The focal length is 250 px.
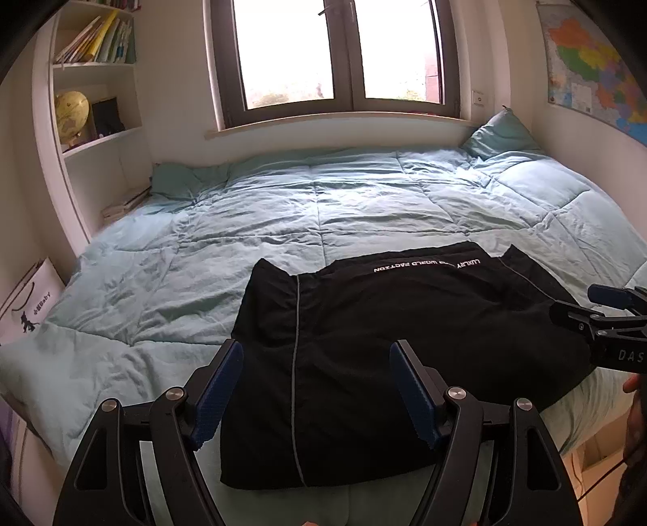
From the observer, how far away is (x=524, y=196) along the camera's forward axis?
0.635m

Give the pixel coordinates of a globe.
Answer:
(73, 109)

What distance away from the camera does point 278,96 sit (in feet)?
3.419

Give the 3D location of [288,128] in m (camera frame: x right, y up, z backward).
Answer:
(-0.145, 0.676, -1.021)

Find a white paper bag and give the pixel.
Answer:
(24,302)

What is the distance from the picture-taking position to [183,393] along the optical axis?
0.072m

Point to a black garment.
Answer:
(383,348)

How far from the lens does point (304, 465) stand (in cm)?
17.4

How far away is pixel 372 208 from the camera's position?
0.703 m

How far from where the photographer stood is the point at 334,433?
0.618 feet

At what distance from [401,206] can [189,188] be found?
0.934 metres

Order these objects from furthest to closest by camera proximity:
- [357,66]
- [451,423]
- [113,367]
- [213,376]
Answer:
[357,66] > [113,367] > [213,376] > [451,423]

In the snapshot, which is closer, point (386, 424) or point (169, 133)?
point (386, 424)

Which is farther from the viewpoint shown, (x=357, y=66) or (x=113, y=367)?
(x=357, y=66)

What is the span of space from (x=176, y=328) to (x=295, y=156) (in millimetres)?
939

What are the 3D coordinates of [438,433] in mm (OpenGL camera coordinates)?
(38, -50, -61)

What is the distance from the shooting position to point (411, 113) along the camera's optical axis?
0.970 m

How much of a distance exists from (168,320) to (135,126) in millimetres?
1311

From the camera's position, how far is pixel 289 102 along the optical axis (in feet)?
3.426

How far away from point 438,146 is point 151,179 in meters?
1.497
